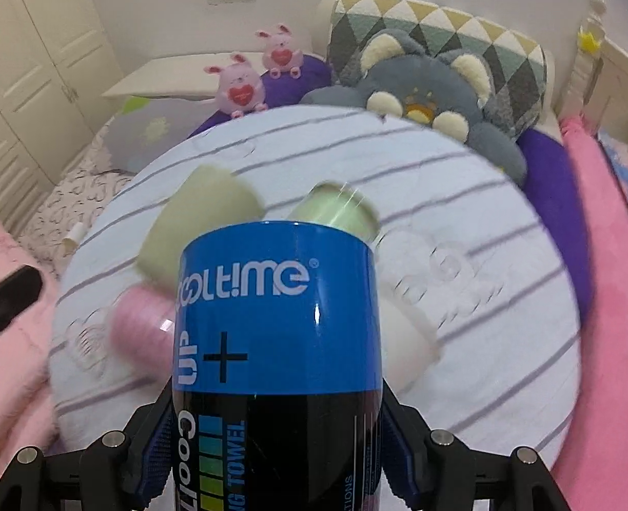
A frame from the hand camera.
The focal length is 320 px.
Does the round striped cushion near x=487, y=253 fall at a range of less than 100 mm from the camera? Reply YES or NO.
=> NO
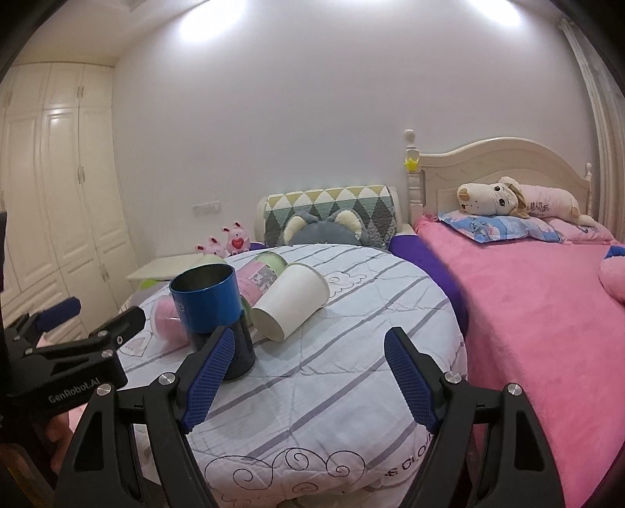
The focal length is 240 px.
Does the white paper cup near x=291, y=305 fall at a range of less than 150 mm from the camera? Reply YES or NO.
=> NO
